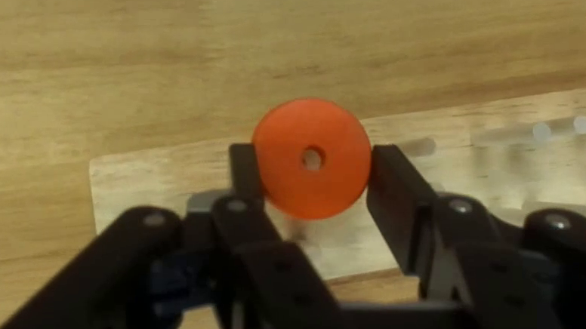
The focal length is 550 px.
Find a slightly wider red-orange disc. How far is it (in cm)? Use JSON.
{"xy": [313, 192], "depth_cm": 15.8}
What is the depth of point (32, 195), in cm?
19.6
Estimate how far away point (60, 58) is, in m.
0.203
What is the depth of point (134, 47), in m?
0.206
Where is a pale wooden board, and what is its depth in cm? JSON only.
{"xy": [507, 174], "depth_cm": 20.2}
